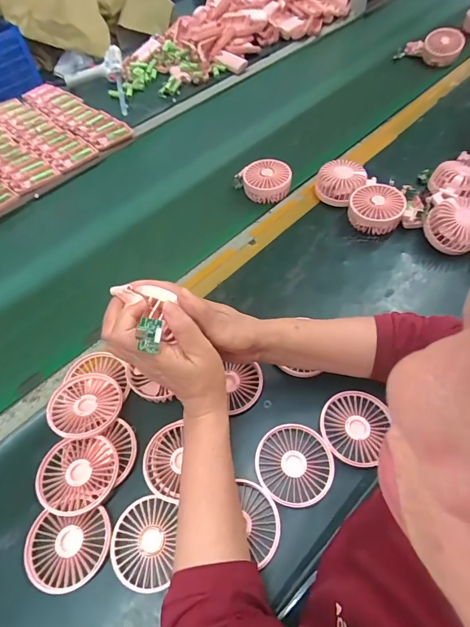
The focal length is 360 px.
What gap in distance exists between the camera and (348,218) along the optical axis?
631 mm

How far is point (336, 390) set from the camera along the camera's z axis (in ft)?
1.542

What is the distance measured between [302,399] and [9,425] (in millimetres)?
379

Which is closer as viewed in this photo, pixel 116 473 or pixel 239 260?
pixel 116 473

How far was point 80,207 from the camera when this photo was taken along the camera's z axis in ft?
2.560

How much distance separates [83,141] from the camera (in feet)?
2.637

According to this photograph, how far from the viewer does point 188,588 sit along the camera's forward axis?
30.1 centimetres

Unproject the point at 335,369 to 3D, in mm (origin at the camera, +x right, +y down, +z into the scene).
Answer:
(119, 65, 428)

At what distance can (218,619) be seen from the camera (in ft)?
0.937

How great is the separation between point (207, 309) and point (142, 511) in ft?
0.787

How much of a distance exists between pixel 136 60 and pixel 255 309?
88.4cm

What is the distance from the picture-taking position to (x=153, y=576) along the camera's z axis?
0.372 metres

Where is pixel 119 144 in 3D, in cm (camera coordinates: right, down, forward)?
(-26.3, -38.4, 82.5)

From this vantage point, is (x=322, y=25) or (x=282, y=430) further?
(x=322, y=25)

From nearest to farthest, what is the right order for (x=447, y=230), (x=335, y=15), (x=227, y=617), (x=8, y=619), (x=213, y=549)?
1. (x=227, y=617)
2. (x=213, y=549)
3. (x=8, y=619)
4. (x=447, y=230)
5. (x=335, y=15)

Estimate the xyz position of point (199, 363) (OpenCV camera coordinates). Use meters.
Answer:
(-0.033, 0.047, 0.341)

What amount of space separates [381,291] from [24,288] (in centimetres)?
58.6

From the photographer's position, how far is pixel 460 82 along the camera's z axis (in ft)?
2.720

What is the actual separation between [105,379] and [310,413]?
0.894 feet

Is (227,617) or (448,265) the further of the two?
(448,265)

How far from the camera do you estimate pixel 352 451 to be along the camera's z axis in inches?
16.81

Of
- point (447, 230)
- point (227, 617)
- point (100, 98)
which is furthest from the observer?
point (100, 98)

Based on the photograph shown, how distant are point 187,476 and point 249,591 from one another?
0.106 m
